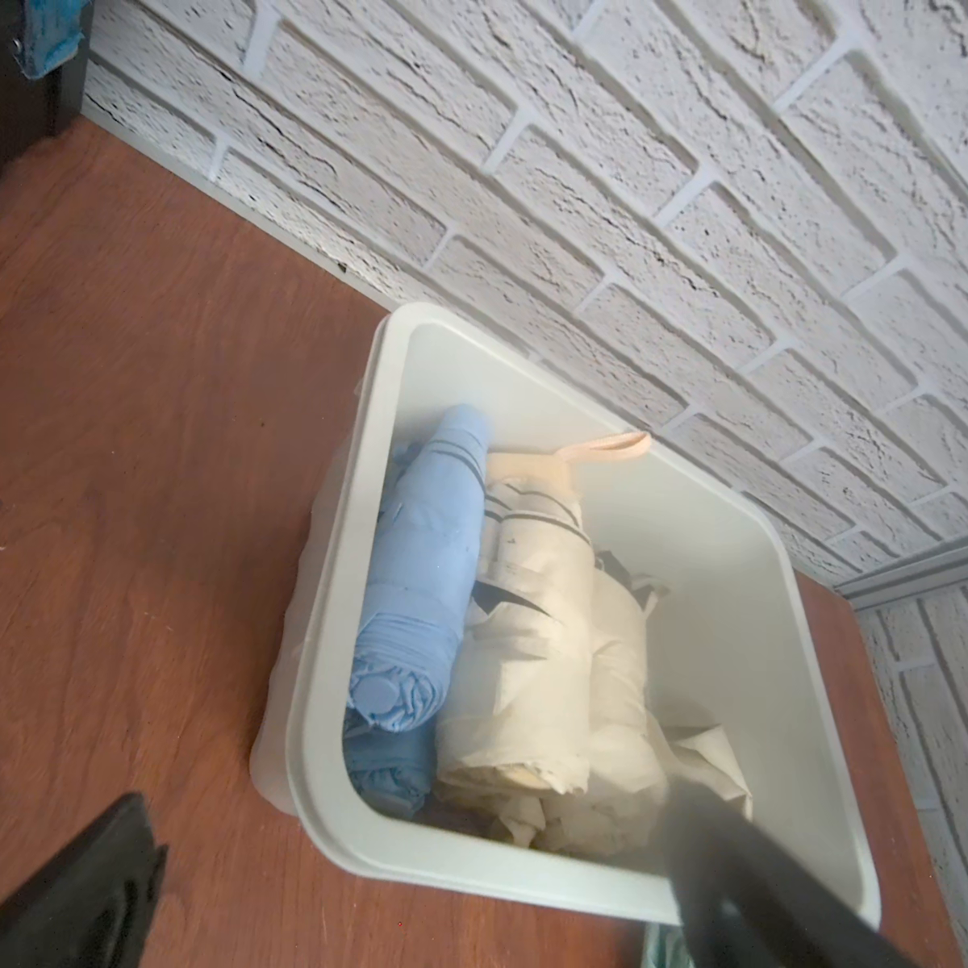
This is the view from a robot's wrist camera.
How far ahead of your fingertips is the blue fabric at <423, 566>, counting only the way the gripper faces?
10.7 centimeters

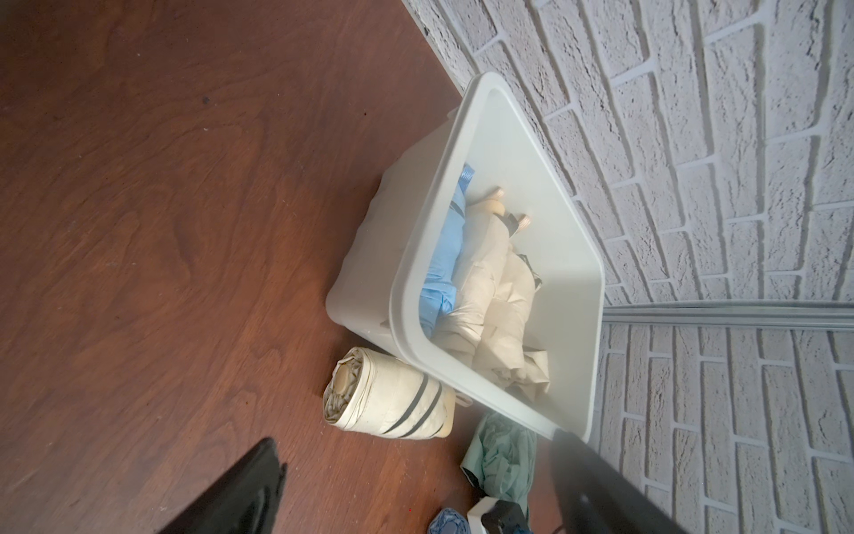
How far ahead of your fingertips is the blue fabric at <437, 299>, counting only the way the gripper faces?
14.4 centimeters

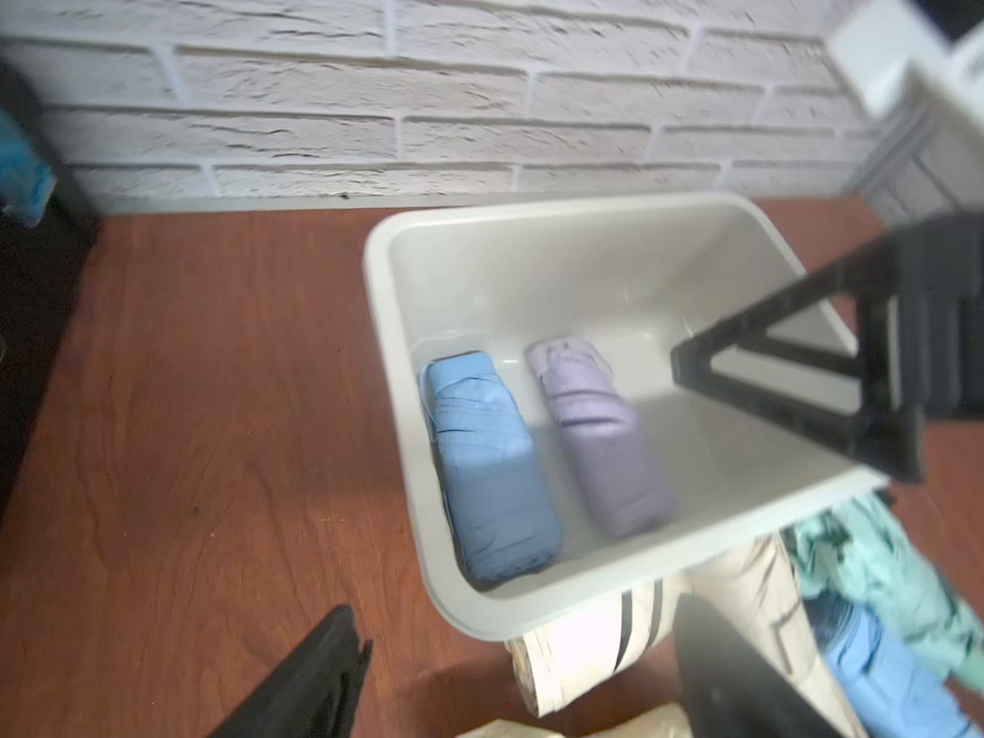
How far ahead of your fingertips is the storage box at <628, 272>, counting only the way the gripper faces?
29.3 centimeters

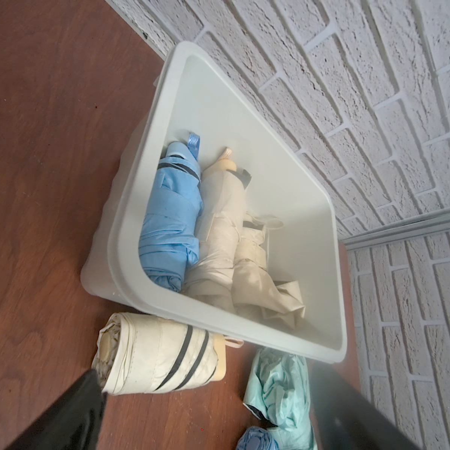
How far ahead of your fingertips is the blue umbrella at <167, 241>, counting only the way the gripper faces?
12.4 centimeters

